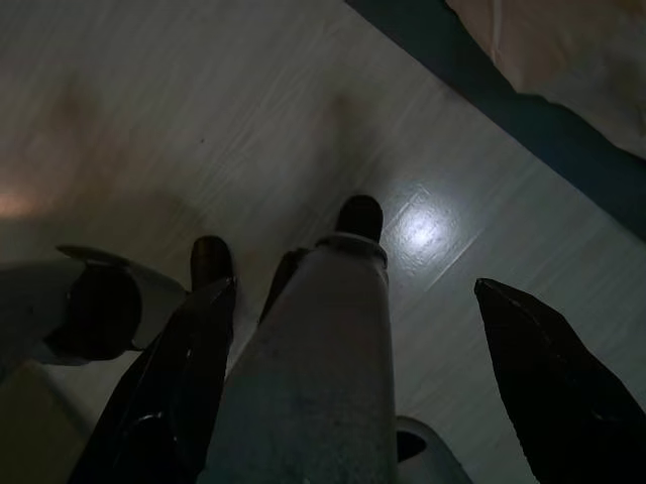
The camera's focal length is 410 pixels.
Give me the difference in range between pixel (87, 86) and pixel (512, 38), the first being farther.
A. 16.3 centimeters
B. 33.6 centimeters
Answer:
B
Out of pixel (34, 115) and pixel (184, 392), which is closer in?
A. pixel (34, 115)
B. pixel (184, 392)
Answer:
B
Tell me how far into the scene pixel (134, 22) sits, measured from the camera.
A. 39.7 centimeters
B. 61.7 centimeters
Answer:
B
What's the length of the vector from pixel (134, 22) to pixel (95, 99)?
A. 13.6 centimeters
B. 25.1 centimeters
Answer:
A
